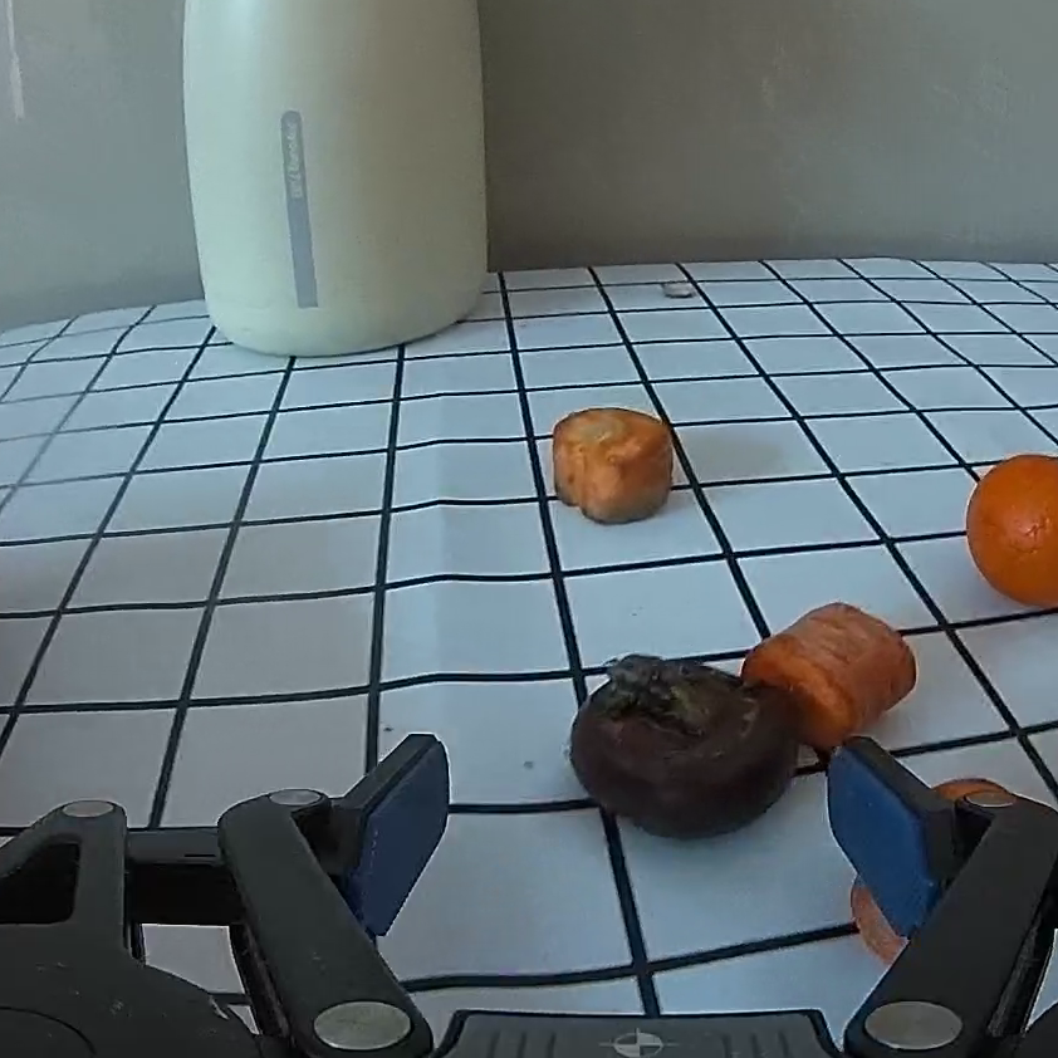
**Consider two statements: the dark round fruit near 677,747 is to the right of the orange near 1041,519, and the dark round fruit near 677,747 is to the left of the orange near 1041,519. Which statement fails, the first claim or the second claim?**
the first claim

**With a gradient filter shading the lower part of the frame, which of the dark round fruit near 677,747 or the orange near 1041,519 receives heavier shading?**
the dark round fruit

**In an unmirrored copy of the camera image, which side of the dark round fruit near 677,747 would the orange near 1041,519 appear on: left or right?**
right

